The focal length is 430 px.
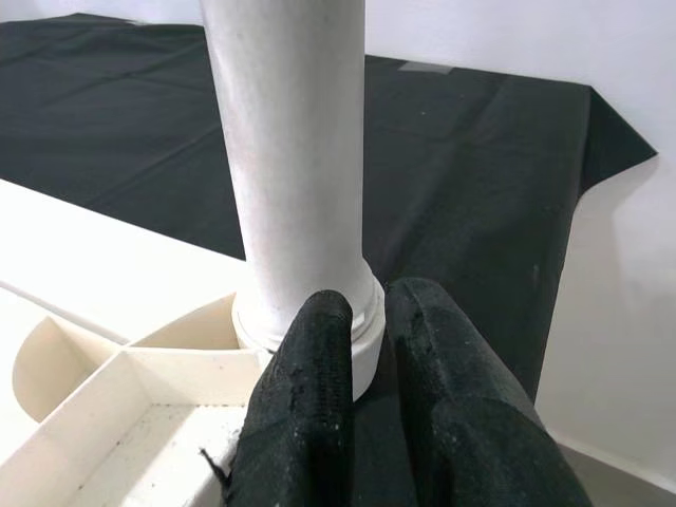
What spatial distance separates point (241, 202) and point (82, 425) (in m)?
0.12

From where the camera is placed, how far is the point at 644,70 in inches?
18.15

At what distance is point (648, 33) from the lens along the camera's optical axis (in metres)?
0.44

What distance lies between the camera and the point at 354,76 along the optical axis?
0.451 feet

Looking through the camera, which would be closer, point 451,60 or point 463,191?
point 463,191

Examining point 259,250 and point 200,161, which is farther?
point 200,161

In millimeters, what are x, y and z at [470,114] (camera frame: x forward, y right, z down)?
(463, 135, -154)

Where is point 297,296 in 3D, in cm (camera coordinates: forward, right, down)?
(16.8, -1.9, 1.5)

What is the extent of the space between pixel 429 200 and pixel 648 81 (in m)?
0.32

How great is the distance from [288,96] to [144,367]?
135 mm

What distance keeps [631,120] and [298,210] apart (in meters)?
0.50

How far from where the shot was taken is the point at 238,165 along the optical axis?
149 mm

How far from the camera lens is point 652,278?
57.3 cm

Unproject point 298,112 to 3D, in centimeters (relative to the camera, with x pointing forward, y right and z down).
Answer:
(13.3, -1.4, -4.5)

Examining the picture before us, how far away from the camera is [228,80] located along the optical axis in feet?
0.43

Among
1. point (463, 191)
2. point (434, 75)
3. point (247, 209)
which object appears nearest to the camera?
point (247, 209)

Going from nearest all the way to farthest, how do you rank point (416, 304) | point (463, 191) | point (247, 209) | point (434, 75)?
1. point (416, 304)
2. point (247, 209)
3. point (463, 191)
4. point (434, 75)

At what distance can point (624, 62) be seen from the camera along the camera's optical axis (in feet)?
1.53

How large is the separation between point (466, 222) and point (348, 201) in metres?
0.19

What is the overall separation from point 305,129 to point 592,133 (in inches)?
18.56

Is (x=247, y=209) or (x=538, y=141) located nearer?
(x=247, y=209)

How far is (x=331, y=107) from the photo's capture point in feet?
0.45

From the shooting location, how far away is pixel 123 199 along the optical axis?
1.216 ft
